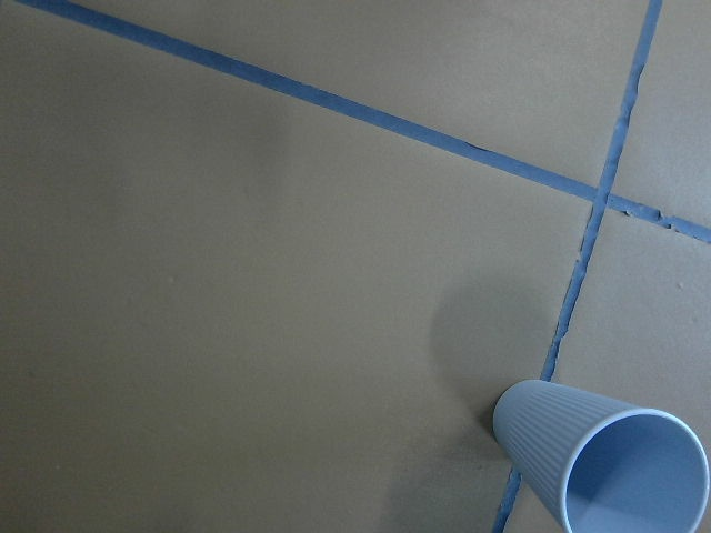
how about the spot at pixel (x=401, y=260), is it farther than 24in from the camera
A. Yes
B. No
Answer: B
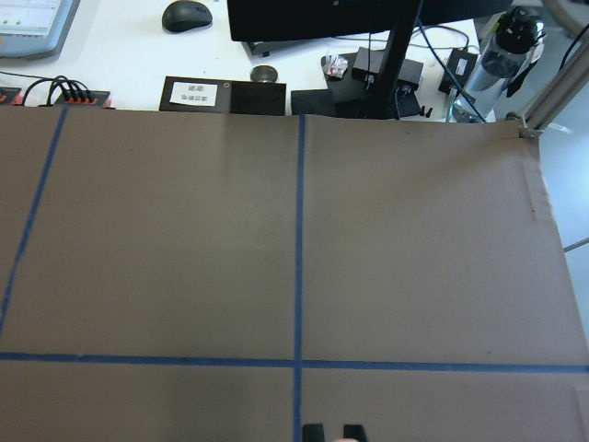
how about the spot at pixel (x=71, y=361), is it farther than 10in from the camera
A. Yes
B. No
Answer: A
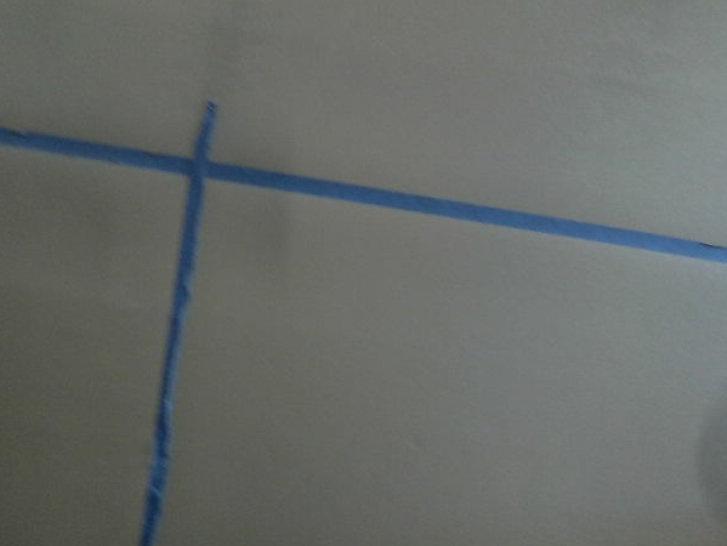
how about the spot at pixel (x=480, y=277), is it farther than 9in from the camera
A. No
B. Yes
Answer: B
